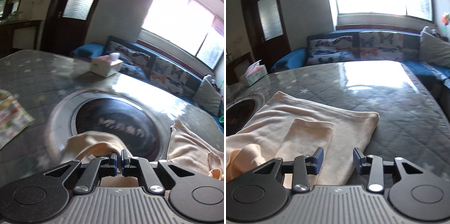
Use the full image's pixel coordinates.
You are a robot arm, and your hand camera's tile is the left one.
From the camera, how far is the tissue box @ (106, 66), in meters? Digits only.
0.457
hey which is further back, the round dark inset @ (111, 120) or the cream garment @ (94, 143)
round dark inset
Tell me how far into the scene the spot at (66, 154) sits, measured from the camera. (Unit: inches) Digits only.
7.6
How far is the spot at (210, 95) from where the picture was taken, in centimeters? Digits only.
173.8
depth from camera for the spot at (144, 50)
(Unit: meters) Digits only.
1.693
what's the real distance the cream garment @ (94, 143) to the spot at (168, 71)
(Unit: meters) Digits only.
1.869
